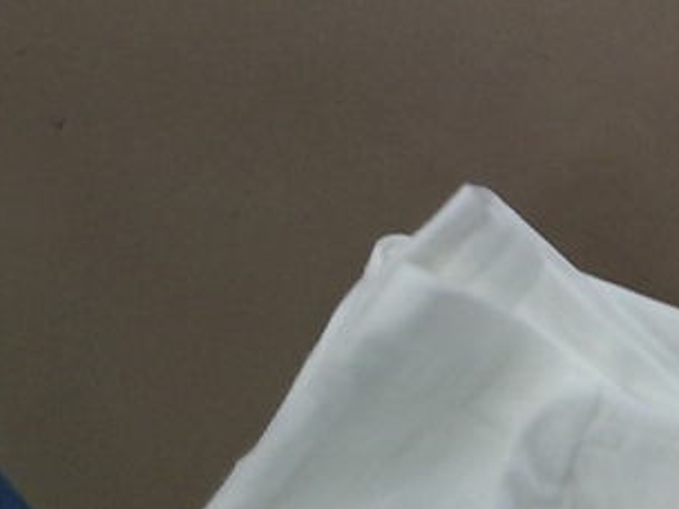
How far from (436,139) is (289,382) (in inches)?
2.57

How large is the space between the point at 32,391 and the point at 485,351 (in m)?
0.113

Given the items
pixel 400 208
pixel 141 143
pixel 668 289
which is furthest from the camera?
pixel 141 143

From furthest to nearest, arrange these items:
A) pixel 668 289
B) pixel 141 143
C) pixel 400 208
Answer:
pixel 141 143, pixel 400 208, pixel 668 289

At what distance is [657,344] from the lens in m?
0.212

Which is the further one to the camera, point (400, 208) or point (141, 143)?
point (141, 143)

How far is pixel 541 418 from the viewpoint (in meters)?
0.220

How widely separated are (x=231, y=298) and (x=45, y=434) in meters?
0.057

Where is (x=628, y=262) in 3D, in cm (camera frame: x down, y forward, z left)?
(0.2, 21.7, -6.2)

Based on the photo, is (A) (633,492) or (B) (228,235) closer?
(A) (633,492)

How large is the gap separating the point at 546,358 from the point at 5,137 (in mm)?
144

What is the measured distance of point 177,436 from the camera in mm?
253

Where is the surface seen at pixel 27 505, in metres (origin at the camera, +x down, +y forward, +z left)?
(0.059, 0.266, 0.073)

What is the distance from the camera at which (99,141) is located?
0.849ft

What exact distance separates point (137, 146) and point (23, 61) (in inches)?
1.50

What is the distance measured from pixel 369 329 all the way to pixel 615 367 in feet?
0.176

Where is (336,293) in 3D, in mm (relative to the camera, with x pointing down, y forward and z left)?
(9, 240, 1)

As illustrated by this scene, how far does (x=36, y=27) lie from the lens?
26.4 cm

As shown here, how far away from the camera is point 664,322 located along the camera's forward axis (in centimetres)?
21.1

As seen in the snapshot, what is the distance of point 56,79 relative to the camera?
262 millimetres

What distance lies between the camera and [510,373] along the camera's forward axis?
22.3 centimetres

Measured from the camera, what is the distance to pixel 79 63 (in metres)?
0.260

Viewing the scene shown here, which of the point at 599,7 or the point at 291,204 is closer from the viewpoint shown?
the point at 599,7
